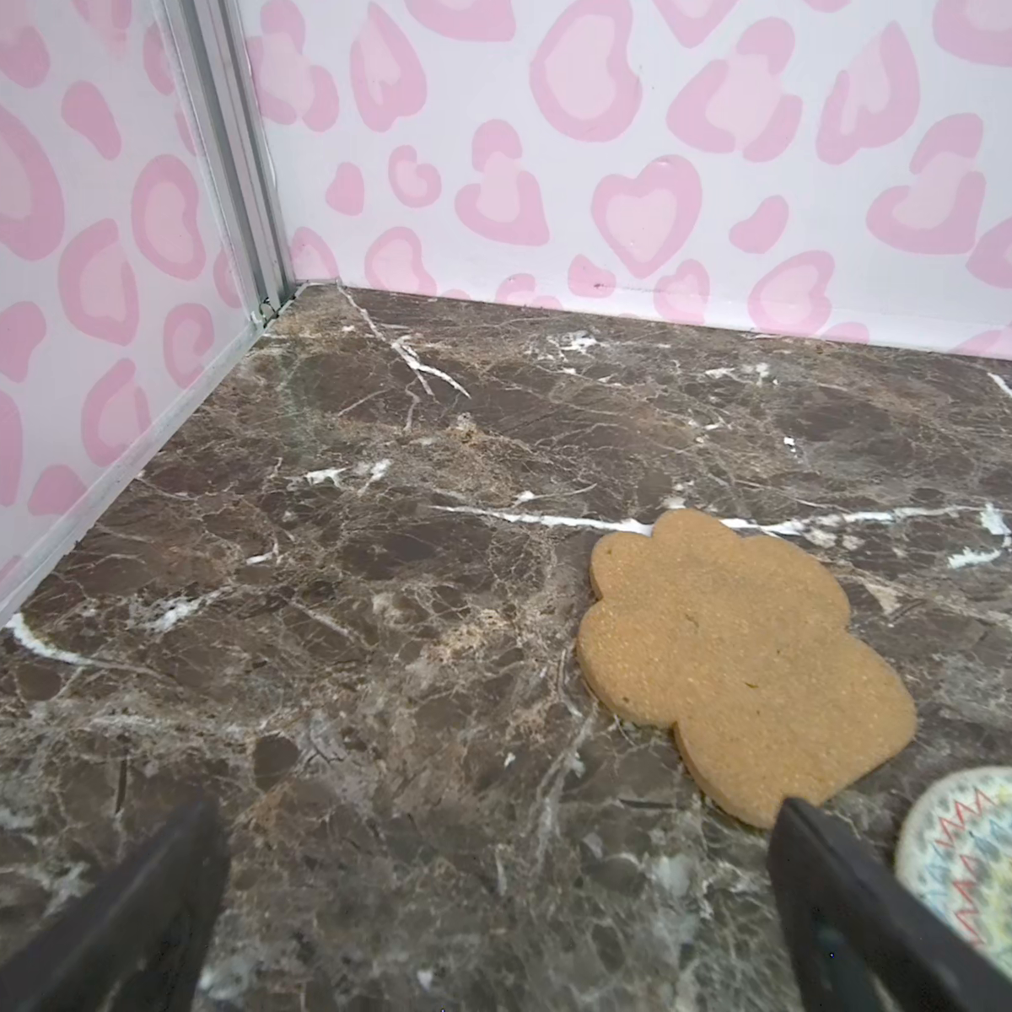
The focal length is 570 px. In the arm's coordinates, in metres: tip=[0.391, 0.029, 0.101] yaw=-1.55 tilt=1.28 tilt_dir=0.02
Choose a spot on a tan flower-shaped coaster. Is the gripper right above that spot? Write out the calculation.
Tan flower-shaped coaster: at (718, 651)
Spot straight below the gripper: (481, 963)
Offset right in the image ≈ 0.091 m
Offset up in the image ≈ 0.088 m
Image right, in the arm's axes = (cos(yaw), sin(yaw)) = (cos(-1.55), sin(-1.55)) = (0.021, -1.000)
Image up, in the arm's axes = (-sin(yaw), cos(yaw)) = (1.000, 0.021)
Move = offset right × image right + offset up × image up = 0.091 × (0.021, -1.000) + 0.088 × (1.000, 0.021) = (0.090, -0.089) m
Goal = tip + move = (0.391, 0.029) + (0.090, -0.089) = (0.481, -0.060) m
Distance to move = √(0.090² + (-0.089)²) = 0.127 m
Lined up (within 0.02 m)? 0.127 ≥ 0.02, so no
